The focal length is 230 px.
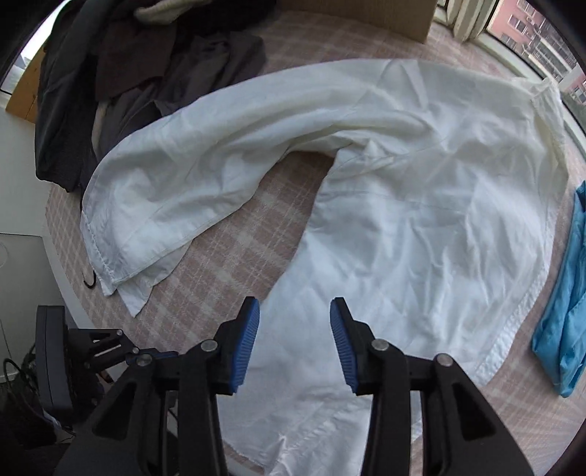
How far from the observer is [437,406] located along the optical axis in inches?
1.68

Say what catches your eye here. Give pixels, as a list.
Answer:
- sleeve [176,183]
- shirt [421,227]
- folded blue garment [564,311]

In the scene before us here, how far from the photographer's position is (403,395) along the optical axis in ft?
0.16

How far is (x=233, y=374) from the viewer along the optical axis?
0.07 m

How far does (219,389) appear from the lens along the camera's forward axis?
6.0 cm

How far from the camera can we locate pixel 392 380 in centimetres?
5.5

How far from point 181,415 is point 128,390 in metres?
0.03

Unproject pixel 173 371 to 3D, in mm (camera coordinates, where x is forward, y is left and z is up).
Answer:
(65, 43, -46)

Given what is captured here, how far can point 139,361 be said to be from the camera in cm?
6.5

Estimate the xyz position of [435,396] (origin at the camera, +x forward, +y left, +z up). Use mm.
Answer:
(47, -44, -46)

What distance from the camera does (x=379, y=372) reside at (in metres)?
0.06

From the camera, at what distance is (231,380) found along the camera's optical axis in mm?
63
